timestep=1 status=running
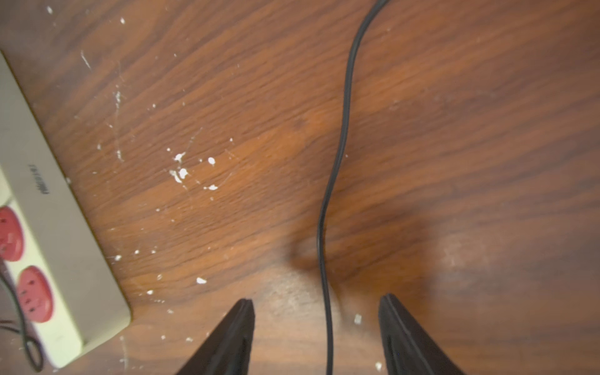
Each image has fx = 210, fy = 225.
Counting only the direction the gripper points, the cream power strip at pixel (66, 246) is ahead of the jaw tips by 5.5 cm.
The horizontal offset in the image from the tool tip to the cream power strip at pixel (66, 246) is 17.9 cm left.
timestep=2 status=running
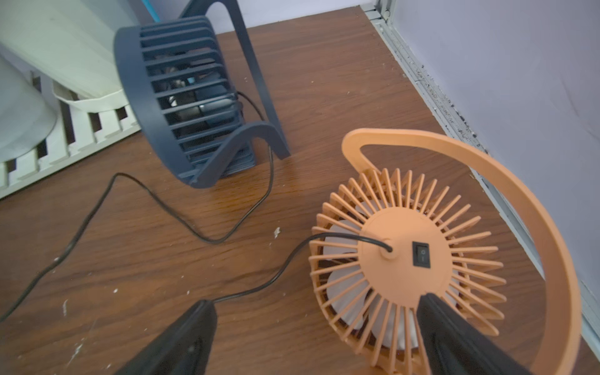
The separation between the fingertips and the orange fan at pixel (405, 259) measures 7.4 cm.
